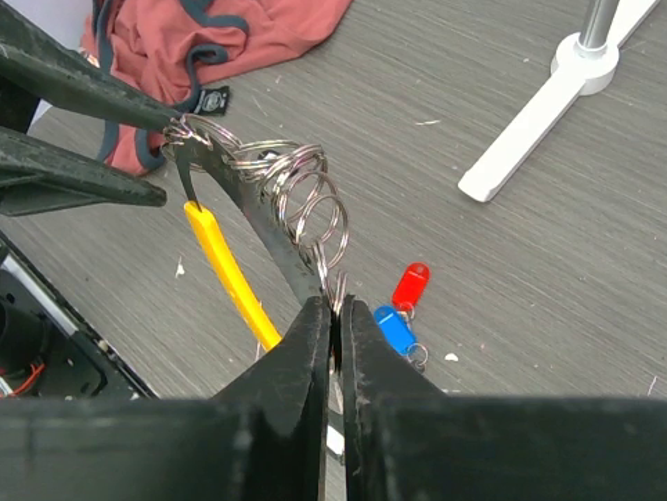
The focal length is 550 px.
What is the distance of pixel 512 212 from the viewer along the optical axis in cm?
49.1

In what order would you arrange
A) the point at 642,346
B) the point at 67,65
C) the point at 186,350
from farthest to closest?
the point at 186,350, the point at 642,346, the point at 67,65

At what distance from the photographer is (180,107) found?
60.7 cm

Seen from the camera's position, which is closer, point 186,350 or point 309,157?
point 309,157

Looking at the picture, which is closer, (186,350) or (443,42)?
(186,350)

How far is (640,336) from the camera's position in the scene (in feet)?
1.393

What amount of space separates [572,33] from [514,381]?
366 mm

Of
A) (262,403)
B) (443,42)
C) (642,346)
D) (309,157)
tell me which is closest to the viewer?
(262,403)

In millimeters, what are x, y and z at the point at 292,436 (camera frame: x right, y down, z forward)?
(-5, 21, 63)

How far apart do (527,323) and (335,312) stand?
1.154ft

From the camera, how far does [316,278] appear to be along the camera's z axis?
14.7 centimetres

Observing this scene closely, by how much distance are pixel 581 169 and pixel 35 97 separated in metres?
0.444

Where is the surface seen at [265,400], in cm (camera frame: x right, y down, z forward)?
(-1.0, 2.2, 8.0)

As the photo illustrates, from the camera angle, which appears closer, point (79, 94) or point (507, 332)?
point (79, 94)

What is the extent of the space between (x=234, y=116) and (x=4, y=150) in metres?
0.459

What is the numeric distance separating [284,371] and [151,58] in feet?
1.981

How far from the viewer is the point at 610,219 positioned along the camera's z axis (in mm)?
467

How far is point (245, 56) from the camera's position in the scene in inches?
24.80

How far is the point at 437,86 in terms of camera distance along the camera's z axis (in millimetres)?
566

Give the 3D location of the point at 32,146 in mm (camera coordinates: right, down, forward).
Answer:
(-95, -33, 172)

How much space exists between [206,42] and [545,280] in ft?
1.491

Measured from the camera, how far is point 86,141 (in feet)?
2.132

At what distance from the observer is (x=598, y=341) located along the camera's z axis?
0.430 m
